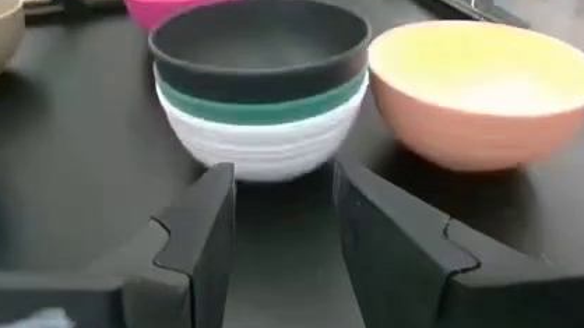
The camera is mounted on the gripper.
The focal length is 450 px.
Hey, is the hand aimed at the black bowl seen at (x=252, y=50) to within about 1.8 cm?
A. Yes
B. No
B. No
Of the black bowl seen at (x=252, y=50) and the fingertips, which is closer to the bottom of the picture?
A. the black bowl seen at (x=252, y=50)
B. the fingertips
B. the fingertips
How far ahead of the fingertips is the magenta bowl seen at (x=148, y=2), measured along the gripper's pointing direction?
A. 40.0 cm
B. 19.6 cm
A. 40.0 cm
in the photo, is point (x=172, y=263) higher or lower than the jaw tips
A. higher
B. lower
B. lower
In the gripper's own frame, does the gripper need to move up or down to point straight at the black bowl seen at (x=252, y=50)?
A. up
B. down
B. down
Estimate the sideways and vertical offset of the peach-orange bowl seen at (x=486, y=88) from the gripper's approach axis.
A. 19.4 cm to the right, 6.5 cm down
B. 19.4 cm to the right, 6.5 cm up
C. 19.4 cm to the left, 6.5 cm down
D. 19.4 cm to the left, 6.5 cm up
A. 19.4 cm to the right, 6.5 cm down
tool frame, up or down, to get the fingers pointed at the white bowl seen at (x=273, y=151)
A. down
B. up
A. down
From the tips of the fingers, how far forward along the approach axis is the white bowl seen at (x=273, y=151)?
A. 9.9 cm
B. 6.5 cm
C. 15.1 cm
C. 15.1 cm
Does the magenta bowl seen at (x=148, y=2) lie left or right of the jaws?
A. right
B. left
B. left
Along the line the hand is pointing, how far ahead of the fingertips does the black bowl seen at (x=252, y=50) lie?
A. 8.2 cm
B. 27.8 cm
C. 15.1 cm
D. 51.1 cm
B. 27.8 cm
